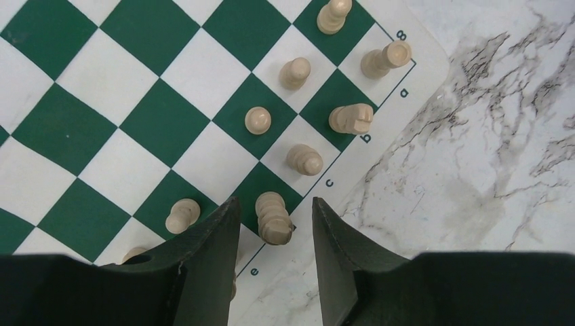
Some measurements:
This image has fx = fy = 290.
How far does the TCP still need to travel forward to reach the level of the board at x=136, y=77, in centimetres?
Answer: 6.2 centimeters forward.
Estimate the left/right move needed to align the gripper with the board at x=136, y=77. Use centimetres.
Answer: 7.8 centimeters to the left or so.
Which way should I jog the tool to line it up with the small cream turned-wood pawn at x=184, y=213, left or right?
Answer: Left!
